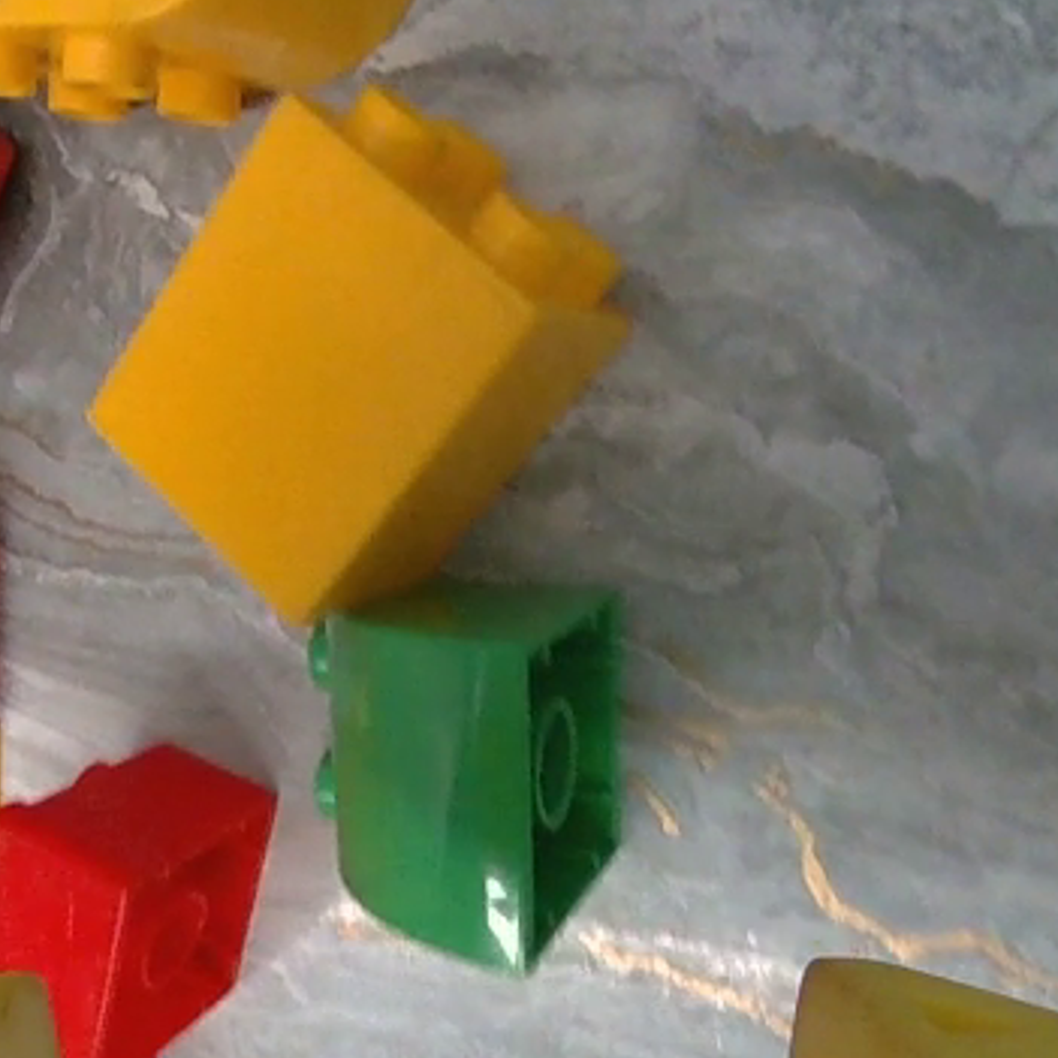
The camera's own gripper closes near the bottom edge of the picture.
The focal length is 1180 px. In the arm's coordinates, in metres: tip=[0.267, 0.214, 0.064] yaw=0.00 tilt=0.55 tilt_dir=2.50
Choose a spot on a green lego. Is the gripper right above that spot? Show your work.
Green lego: pixel (471, 764)
Spot straight below the gripper: (509, 939)
Offset right in the picture ≈ -0.003 m
Offset up in the picture ≈ 0.016 m
Picture right, in the arm's axes = (cos(yaw), sin(yaw)) = (cos(0.00), sin(0.00)) = (1.000, 0.000)
Picture up, in the arm's axes = (-sin(yaw), cos(yaw)) = (0.000, 1.000)
Move = offset right * picture right + offset up * picture up = -0.003 * (1.000, 0.000) + 0.016 * (0.000, 1.000) = (-0.003, 0.016) m
Goal = tip + move = (0.267, 0.214) + (-0.003, 0.016) = (0.264, 0.230) m
Length of the move = sqrt((-0.003)^2 + 0.016^2) = 0.016 m
Lined up (within 0.02 m)? 0.016 < 0.02, so yes
